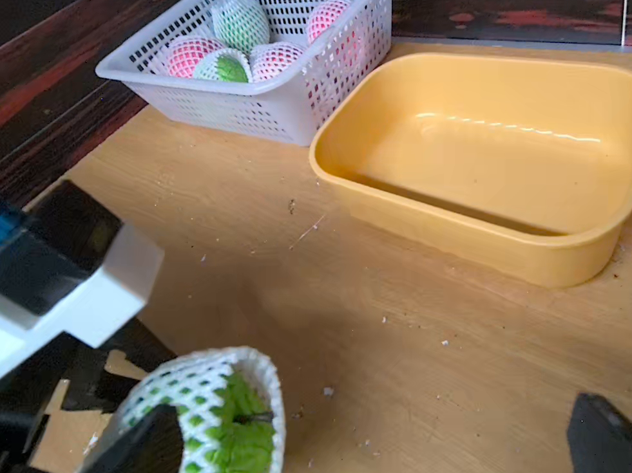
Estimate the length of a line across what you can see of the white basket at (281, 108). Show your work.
Physical span: about 35.5 cm
Opposite edges: (102, 77), (390, 41)
Apparent span = sqrt((390 - 102)^2 + (77 - 41)^2) = 290 px
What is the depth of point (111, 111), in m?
0.739
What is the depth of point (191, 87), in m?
0.432
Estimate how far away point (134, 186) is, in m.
0.540
